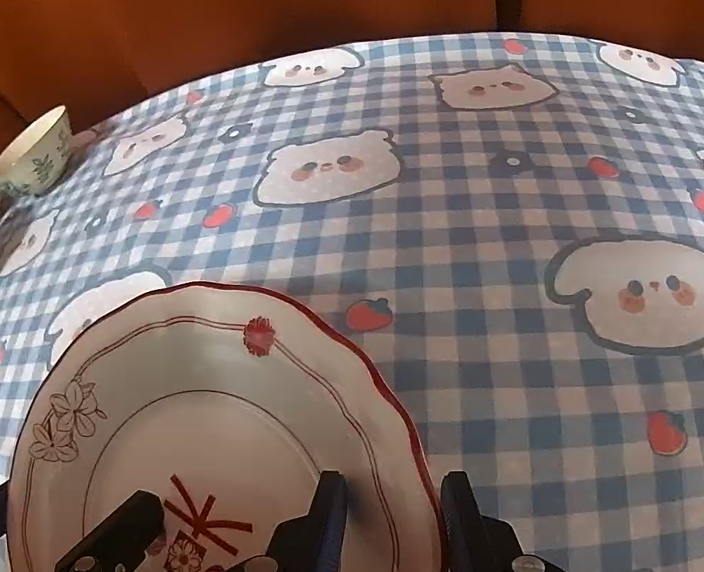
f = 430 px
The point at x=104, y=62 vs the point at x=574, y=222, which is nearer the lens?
the point at x=574, y=222
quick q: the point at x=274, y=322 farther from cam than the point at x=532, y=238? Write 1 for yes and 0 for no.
0
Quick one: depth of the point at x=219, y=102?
about 0.412 m
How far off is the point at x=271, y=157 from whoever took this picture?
about 0.320 m
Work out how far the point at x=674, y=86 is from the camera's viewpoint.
about 0.314 m
